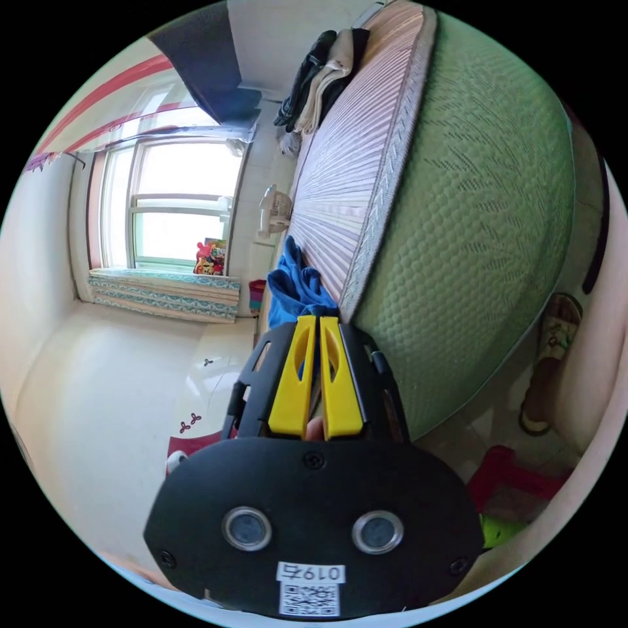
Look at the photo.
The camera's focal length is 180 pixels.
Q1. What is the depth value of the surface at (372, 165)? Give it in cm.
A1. It's about 13.6cm away.

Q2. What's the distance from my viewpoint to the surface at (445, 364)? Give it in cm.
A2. Roughly 14.1cm.

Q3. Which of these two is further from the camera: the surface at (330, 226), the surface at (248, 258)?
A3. The surface at (248, 258) is the farther one.

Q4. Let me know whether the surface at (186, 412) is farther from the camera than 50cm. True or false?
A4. True

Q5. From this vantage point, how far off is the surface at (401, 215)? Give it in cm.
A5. Somewhere near 11.8cm.

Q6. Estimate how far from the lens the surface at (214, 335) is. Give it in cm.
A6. That's 201.6cm.

